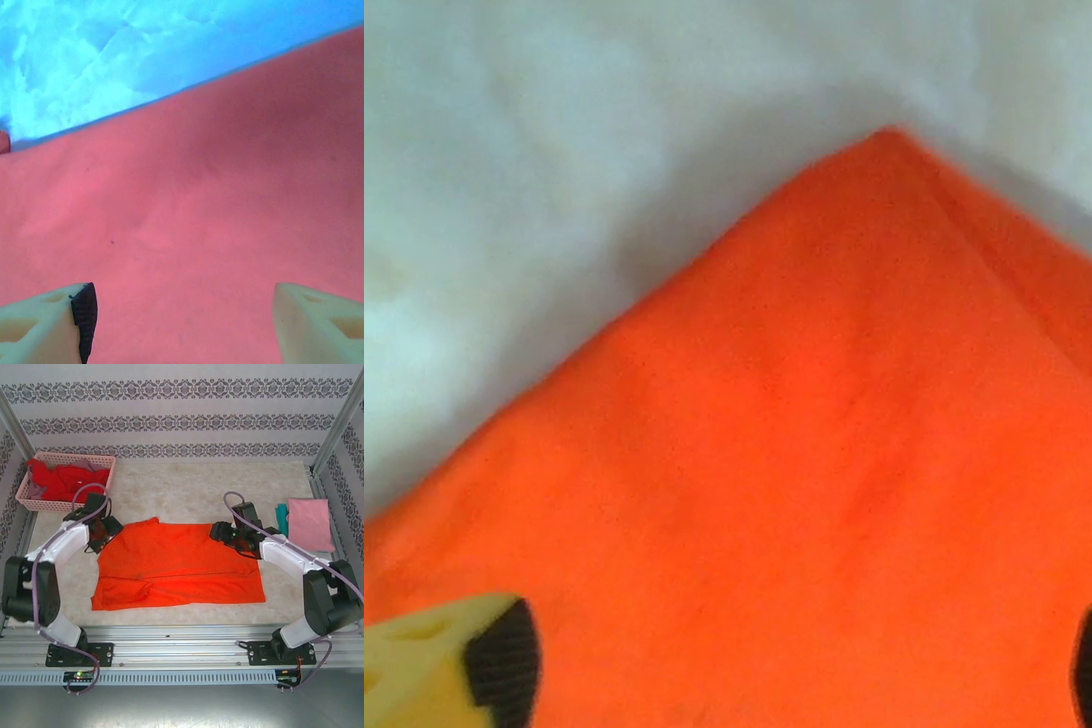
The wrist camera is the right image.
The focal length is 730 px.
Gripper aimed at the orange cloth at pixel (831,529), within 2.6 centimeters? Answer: Nope
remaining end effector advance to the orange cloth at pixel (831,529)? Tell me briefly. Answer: 6.6 centimeters or so.
